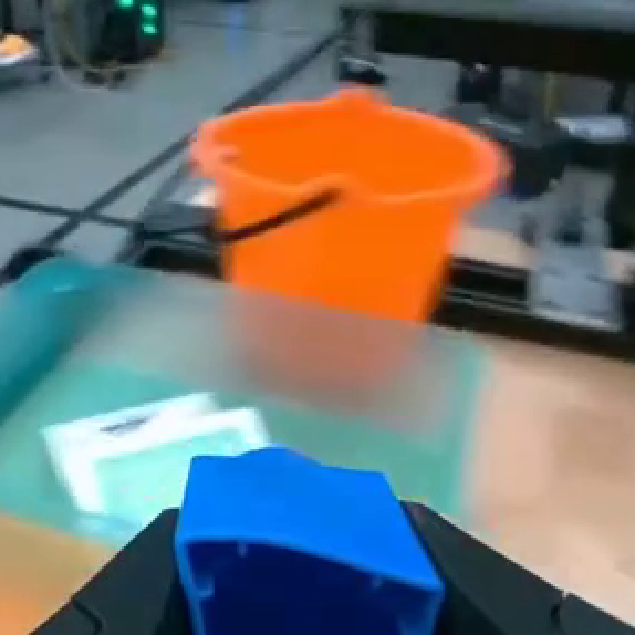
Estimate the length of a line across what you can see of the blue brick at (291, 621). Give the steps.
Actual size ≈ 2.7 cm
Edge pixels: (191, 621), (436, 621)
Apparent size = 436 − 191 = 245 px
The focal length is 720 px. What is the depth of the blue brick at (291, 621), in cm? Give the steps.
Distance from the camera = focal length × actual size ÷ apparent size = 720 × 2.7 ÷ 245 = 7.9 cm
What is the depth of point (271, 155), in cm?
43.7
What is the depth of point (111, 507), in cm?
30.4
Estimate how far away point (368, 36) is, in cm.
84.3
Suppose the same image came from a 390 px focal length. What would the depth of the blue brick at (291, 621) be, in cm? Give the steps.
Distance from the camera = focal length × actual size ÷ apparent size = 390 × 2.7 ÷ 245 = 4.3 cm
